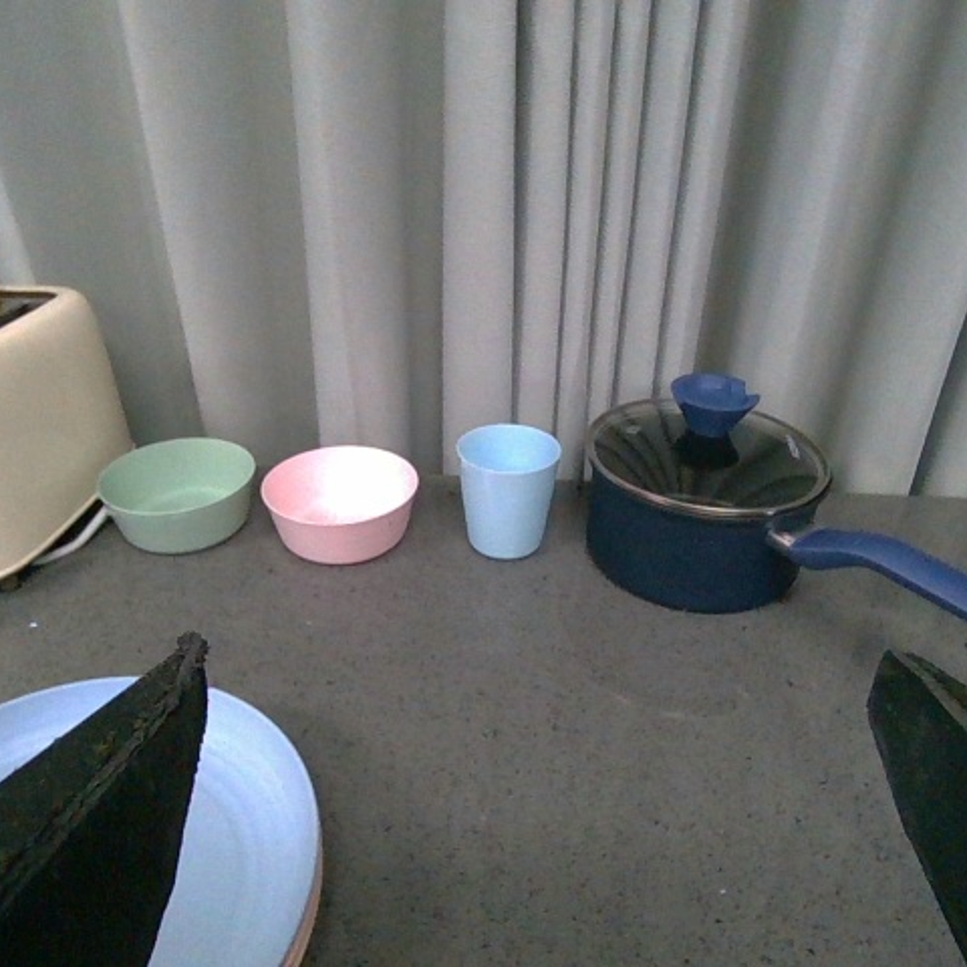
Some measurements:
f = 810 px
**Question:** For a straight-on approach to the light blue plate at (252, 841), what lateral and vertical repositioning does the gripper need first? Report lengths in cm. Leave out the unit. Use signs: + is right and down.
**Answer:** (-10.7, 25.3)

**Question:** how much distance between gripper fingers and the long handle at (820, 548)
Report lengths in cm. Leave out the unit.
**Answer:** 42.6

**Question:** Is the target, the dark blue saucepan, left or right of where the fingers are?
**Answer:** right

**Question:** How far forward of the tool tip is the light blue plate, along the tool axis? Report lengths in cm. Leave out the unit.
**Answer:** 16.2

